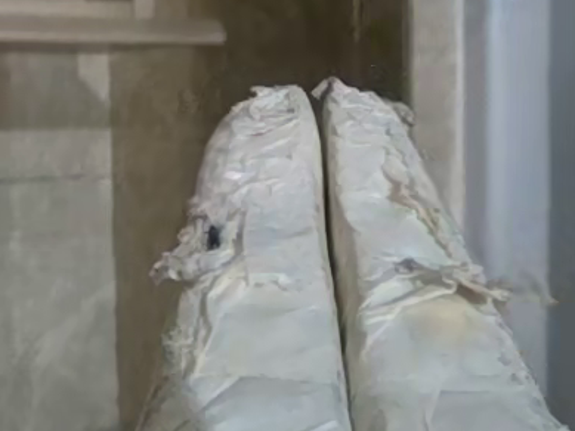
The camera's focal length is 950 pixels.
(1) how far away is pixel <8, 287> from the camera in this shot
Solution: 103.7 cm
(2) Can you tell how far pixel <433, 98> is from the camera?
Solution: 61.6 cm
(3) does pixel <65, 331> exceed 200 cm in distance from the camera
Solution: nope
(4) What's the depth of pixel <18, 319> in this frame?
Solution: 104.7 cm
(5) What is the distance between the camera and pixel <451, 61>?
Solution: 62.1 cm
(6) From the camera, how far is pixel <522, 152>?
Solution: 63.8 cm
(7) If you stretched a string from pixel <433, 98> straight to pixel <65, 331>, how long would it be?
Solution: 61.5 cm
